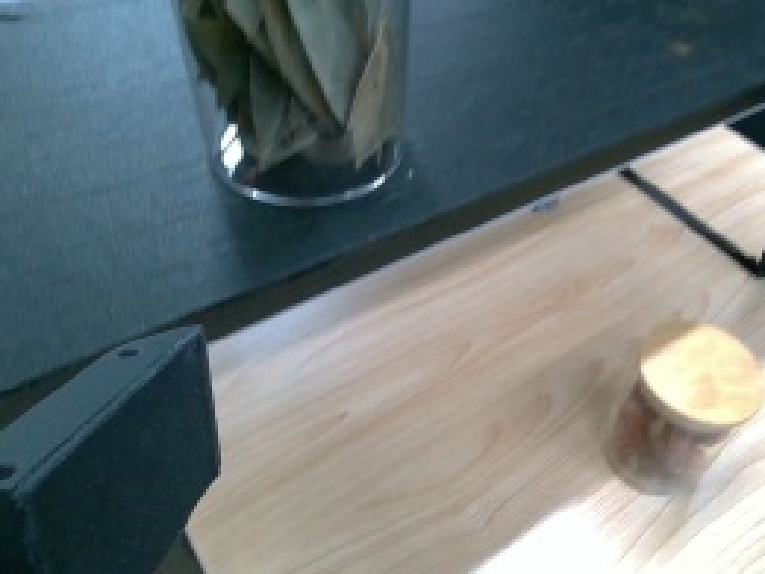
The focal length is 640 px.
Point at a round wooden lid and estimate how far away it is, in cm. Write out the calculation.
Position in the image: (701, 375)
Opposite edges: (642, 376), (763, 376)
Span in pixels = 763 − 642 = 121 px
Real span ≈ 7.4 cm
Depth = focal length × real span ÷ span in pixels = 640 × 7.4 ÷ 121 = 39.1 cm
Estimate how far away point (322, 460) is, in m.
0.433
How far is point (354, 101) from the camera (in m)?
0.198
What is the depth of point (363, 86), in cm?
19.8
